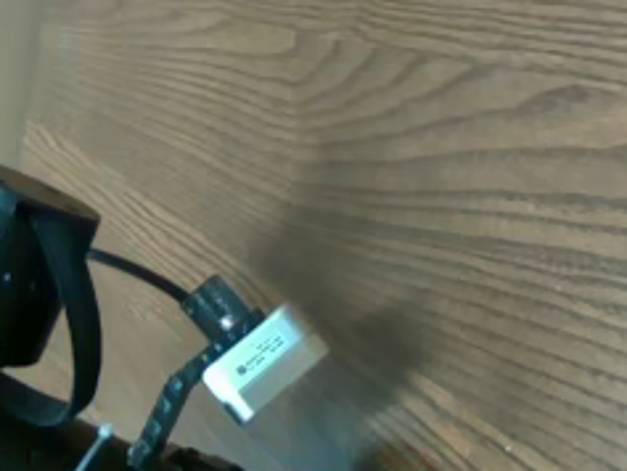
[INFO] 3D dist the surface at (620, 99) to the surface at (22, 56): 27 inches
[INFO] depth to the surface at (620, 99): 10 inches
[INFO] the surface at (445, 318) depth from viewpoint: 13 inches
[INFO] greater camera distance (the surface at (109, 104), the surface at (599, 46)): the surface at (109, 104)
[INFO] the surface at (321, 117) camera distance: 16 inches
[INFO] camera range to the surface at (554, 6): 11 inches
